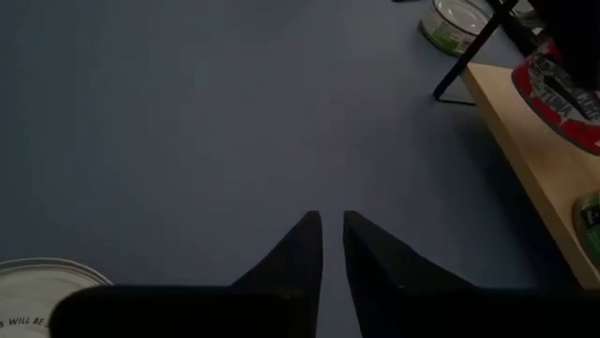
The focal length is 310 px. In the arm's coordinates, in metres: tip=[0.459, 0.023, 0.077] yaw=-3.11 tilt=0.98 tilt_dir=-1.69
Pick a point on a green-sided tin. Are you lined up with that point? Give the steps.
Green-sided tin: pixel (460, 19)
Going straight down, the gripper lands at: (287, 283)
Error right in the picture ≈ 0.191 m
Error up in the picture ≈ 0.305 m
Picture right, in the arm's axes = (cos(yaw), sin(yaw)) = (cos(-3.11), sin(-3.11)) = (-1.000, -0.032)
Picture up, in the arm's axes = (-sin(yaw), cos(yaw)) = (0.032, -1.000)
Move = error right × picture right + error up × picture up = 0.191 × (-1.000, -0.032) + 0.305 × (0.032, -1.000) = (-0.181, -0.311) m
Target = tip + move = (0.459, 0.023) + (-0.181, -0.311) = (0.278, -0.288) m
Distance to move = √((-0.181)² + (-0.311)²) = 0.360 m
Lined up (within 0.02 m)? 0.360 ≥ 0.02, so no
